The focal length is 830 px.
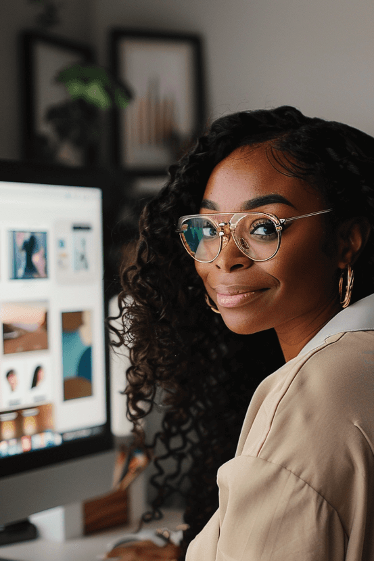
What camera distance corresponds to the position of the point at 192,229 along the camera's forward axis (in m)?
1.07

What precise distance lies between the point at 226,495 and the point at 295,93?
1.98 metres

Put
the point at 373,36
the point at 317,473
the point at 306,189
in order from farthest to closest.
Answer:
the point at 373,36 > the point at 306,189 > the point at 317,473

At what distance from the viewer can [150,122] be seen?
2731 millimetres

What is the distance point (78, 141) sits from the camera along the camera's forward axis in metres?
2.51

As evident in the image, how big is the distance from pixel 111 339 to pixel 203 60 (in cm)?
160

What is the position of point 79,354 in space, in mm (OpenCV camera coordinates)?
(-168, 116, 1303)

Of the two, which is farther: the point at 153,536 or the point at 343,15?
the point at 343,15

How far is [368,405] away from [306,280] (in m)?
0.23

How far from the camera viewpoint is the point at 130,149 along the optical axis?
2.72 metres

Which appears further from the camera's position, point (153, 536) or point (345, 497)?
point (153, 536)

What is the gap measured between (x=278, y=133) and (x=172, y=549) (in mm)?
636

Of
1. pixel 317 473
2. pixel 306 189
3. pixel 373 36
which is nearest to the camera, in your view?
pixel 317 473

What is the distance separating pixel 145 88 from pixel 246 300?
1810 mm

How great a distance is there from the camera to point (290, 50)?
2.61 meters

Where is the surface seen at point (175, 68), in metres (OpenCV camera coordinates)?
(-0.04, -0.68, 2.72)

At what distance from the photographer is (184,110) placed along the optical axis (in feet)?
8.92

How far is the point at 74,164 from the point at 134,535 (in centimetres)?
139

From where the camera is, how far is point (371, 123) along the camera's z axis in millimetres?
2490

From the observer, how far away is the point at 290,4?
8.58ft

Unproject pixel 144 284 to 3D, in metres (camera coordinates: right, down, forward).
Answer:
(-0.07, 0.01, 1.29)

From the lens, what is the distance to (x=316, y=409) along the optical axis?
0.81m

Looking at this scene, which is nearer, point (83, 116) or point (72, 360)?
point (72, 360)
